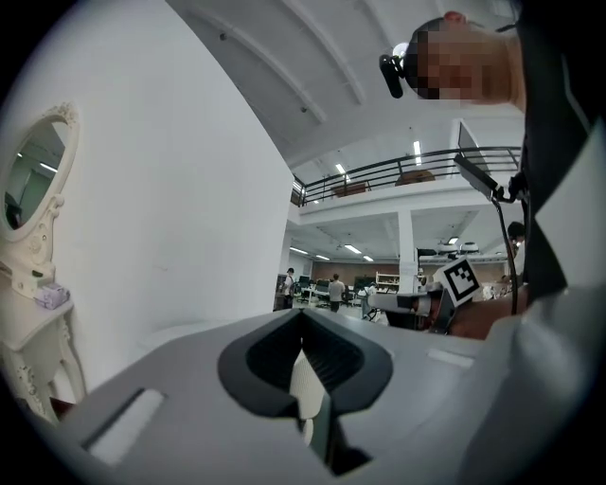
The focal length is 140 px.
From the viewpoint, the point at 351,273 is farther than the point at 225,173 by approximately 5.04 meters.
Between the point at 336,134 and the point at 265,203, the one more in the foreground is the point at 265,203.
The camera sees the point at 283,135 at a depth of 4.72 meters.
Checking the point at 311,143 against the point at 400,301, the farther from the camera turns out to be the point at 311,143.
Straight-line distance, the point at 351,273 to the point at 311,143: 5.32 meters.
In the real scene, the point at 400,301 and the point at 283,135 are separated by 6.24 meters, point to point.
